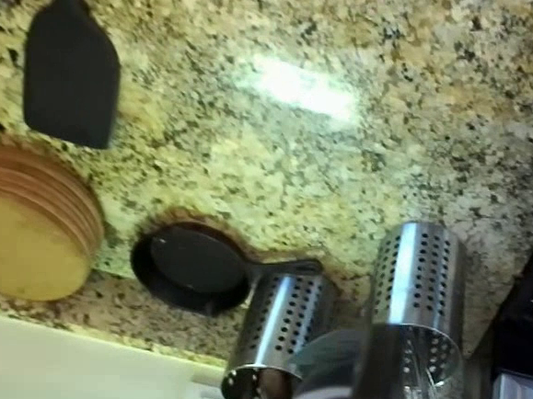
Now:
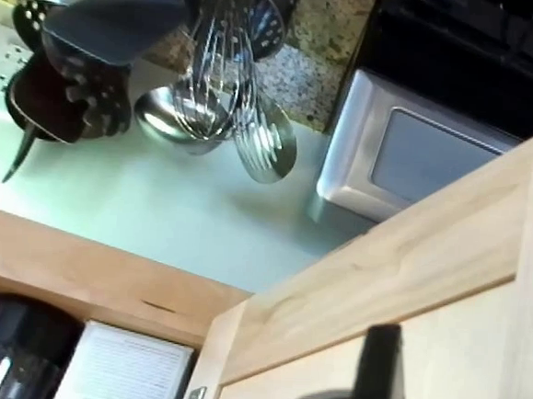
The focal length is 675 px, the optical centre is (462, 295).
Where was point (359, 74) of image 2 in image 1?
[503, 376]
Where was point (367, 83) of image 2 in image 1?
[511, 382]
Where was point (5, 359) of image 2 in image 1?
out of view
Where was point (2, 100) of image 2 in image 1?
out of view
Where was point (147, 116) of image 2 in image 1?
out of view
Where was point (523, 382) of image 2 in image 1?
out of view
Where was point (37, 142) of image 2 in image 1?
out of view
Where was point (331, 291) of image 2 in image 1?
out of view
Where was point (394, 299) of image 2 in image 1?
out of view
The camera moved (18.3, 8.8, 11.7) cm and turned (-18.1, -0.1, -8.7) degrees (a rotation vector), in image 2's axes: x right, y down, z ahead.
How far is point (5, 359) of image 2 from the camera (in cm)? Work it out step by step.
Same point in image 1: out of view, so can't triangulate
Estimated depth ≈ 43.9 cm
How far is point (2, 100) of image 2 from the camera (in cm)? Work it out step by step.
Same point in image 1: out of view, so can't triangulate
Estimated depth ≈ 75.0 cm
